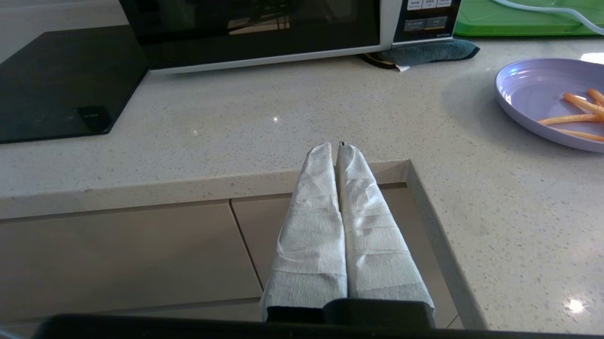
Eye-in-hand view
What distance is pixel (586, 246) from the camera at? 25.1 centimetres.
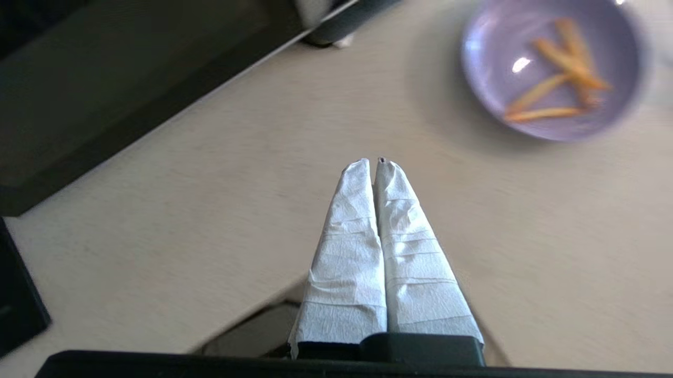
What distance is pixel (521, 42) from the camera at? 38.9 centimetres.
